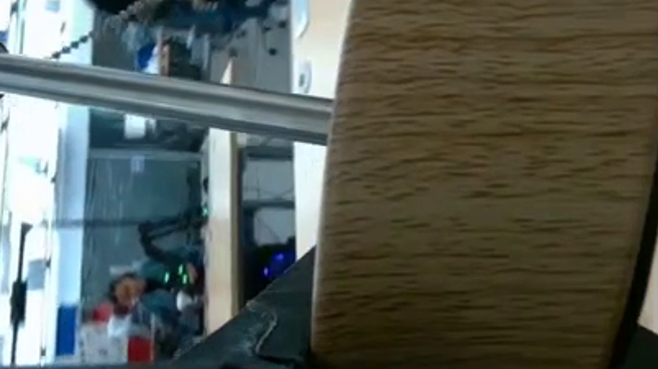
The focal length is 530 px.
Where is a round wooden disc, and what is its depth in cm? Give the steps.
Location: (493, 146)
Endpoints: (329, 139), (651, 175)
Size in the image = √((651 − 329)² + (175 − 139)²) = 324 px
Actual size ≈ 3.7 cm
Depth = focal length × actual size ÷ size in the image = 530 × 3.7 ÷ 324 = 6.1 cm
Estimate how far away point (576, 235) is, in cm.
6.1
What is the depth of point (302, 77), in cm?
123.3
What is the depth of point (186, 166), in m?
3.782
